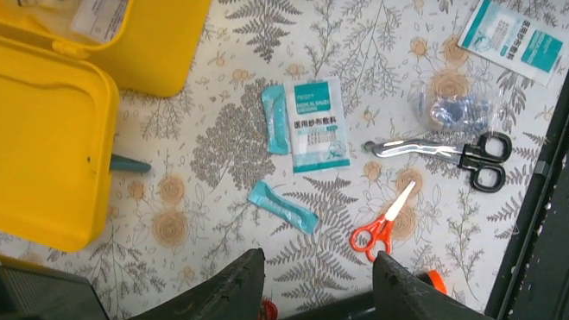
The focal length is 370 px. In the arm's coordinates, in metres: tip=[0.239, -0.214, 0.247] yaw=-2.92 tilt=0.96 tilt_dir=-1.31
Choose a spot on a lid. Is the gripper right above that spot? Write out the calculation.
Lid: at (35, 99)
Going straight down, the gripper lands at: (331, 248)
Error right in the image ≈ -0.246 m
Error up in the image ≈ 0.126 m
Image right, in the arm's axes = (cos(yaw), sin(yaw)) = (cos(-2.92), sin(-2.92)) = (-0.976, -0.220)
Image up, in the arm's axes = (-sin(yaw), cos(yaw)) = (0.220, -0.976)
Move = error right × image right + error up × image up = -0.246 × (-0.976, -0.220) + 0.126 × (0.220, -0.976) = (0.268, -0.069) m
Goal = tip + move = (0.239, -0.214) + (0.268, -0.069) = (0.507, -0.283) m
Length of the move = √(0.268² + (-0.069)²) = 0.277 m
Lined up (within 0.02 m)? 0.277 ≥ 0.02, so no
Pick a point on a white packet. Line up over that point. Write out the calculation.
White packet: at (511, 39)
Going straight down, the gripper lands at: (331, 248)
Error right in the image ≈ 0.187 m
Error up in the image ≈ 0.215 m
Image right, in the arm's axes = (cos(yaw), sin(yaw)) = (cos(-2.92), sin(-2.92)) = (-0.976, -0.220)
Image up, in the arm's axes = (-sin(yaw), cos(yaw)) = (0.220, -0.976)
Move = error right × image right + error up × image up = 0.187 × (-0.976, -0.220) + 0.215 × (0.220, -0.976) = (-0.135, -0.251) m
Goal = tip + move = (0.239, -0.214) + (-0.135, -0.251) = (0.104, -0.465) m
Length of the move = √((-0.135)² + (-0.251)²) = 0.285 m
Lined up before the move (within 0.02 m)? 0.285 ≥ 0.02, so no
